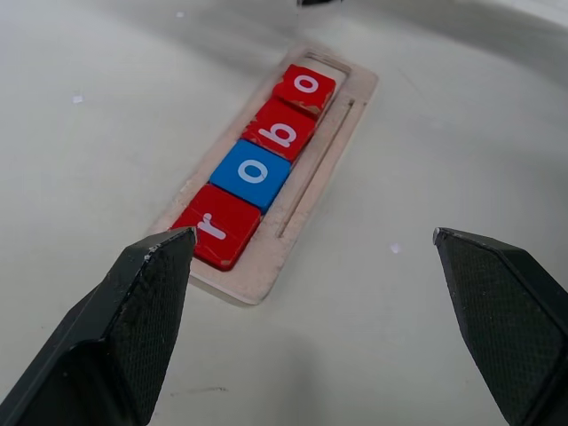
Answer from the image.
Seen from the camera, which is farther off, the spot at (187,109) or the spot at (145,342)? The spot at (187,109).
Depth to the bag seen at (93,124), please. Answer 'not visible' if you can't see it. not visible
Find any letter blocks. Give the pixel, then the depth in cm. Answer 'not visible' if you can't see it. (250,173), 17.3 cm
How far away does the spot at (131,327) sit from the point where this was shot? 6.3 cm.
